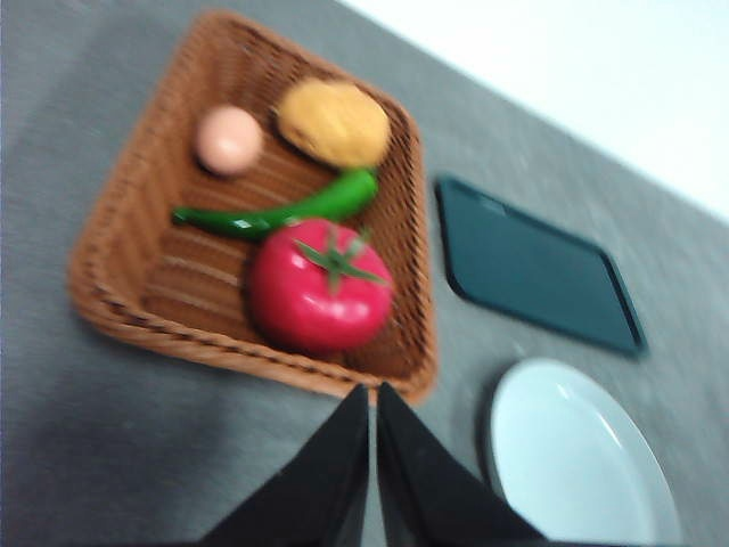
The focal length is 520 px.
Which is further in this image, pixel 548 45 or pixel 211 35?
pixel 548 45

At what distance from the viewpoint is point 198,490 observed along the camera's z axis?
0.846 ft

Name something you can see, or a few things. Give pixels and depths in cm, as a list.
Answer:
- orange-yellow fruit (333, 121): 38.5 cm
- green pepper (279, 210): 34.6 cm
- small pink fruit (229, 139): 34.2 cm
- tomato (321, 286): 27.4 cm

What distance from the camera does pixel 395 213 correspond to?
15.40 inches

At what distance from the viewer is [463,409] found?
0.38 m

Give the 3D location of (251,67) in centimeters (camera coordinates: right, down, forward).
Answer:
(-9.8, -16.5, 41.6)

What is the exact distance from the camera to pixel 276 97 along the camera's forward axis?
0.43m

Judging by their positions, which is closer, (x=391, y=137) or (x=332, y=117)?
(x=332, y=117)

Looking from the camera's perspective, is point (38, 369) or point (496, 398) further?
point (496, 398)

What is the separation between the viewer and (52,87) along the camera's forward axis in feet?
1.14

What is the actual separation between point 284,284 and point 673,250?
0.73 meters

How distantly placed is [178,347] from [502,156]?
537mm

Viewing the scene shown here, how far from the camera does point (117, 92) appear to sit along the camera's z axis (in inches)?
14.79

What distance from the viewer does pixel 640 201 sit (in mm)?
847

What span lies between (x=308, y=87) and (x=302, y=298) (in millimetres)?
194

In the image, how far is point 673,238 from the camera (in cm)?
83.1

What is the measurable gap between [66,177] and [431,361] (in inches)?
9.68

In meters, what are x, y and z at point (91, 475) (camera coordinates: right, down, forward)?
(-0.128, 0.092, 0.237)
